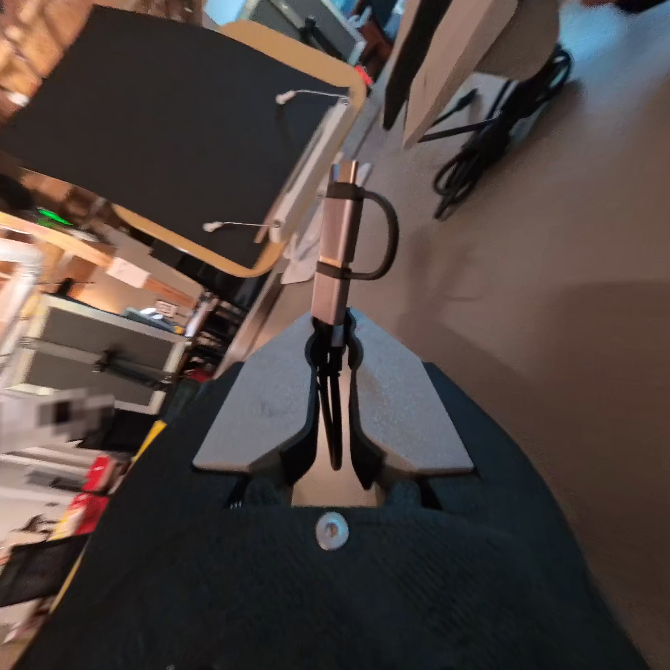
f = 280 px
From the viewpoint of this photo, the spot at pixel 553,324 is 5.3 in away.
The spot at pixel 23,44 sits 118.6 in from the camera.
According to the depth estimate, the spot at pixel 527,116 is 8.1 in from the camera.
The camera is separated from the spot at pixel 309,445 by 2.9 in.
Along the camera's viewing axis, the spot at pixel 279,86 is 15.3 in out.
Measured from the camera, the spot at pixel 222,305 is 75.1 in away.
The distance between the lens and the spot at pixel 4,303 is 153.6 in.
